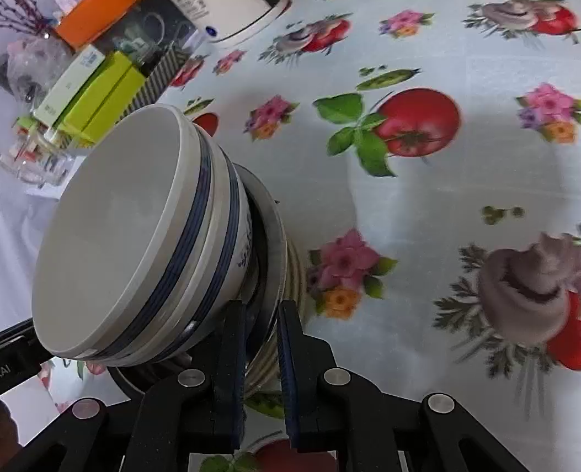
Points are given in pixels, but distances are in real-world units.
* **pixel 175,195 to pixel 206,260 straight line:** 0.023 m
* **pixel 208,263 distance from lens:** 0.106 m
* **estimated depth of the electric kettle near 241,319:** Not found
